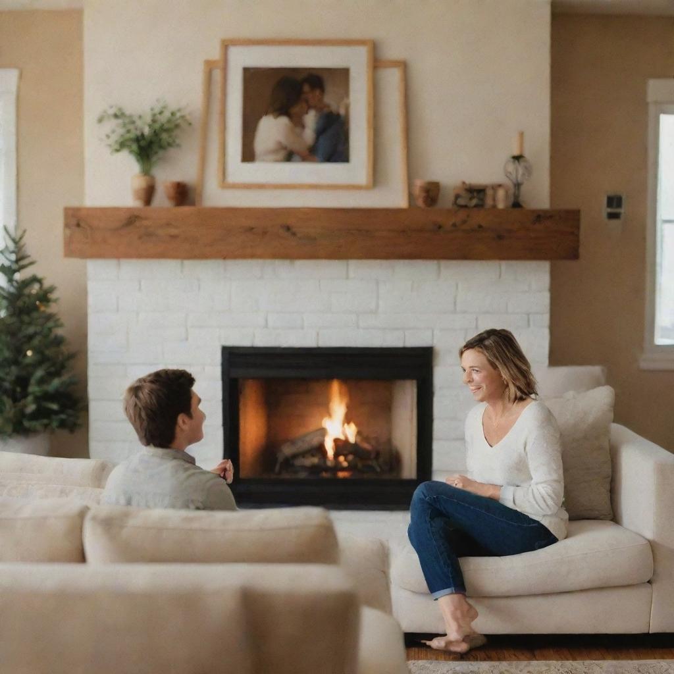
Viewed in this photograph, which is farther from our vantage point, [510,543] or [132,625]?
[510,543]

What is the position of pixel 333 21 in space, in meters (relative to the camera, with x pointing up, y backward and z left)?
(1.52, -3.91, 0.02)

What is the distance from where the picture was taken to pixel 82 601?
124cm

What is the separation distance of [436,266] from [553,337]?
873mm

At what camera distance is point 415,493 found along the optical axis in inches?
104

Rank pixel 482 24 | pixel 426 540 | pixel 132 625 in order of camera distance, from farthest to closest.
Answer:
1. pixel 482 24
2. pixel 426 540
3. pixel 132 625

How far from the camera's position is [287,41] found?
3902mm

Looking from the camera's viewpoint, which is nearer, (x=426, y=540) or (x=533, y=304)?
(x=426, y=540)

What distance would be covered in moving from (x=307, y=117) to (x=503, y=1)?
1086 millimetres

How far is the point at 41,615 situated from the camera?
1242mm

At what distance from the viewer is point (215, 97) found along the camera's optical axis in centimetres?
395

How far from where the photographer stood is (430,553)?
2508 millimetres

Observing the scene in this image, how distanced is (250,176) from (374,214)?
650mm

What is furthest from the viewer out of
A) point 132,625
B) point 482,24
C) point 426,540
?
point 482,24

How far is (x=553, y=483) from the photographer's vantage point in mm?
2482

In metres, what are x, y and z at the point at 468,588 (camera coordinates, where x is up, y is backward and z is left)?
(-0.78, -2.53, -0.41)

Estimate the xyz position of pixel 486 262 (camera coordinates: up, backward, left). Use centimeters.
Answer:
(36, -395, -73)

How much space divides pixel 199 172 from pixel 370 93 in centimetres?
91

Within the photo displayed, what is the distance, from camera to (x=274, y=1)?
12.8 ft

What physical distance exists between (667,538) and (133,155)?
2.84 metres

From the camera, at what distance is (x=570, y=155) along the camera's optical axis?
4293 mm

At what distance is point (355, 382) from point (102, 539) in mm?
2769

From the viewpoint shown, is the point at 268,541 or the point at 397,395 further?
the point at 397,395
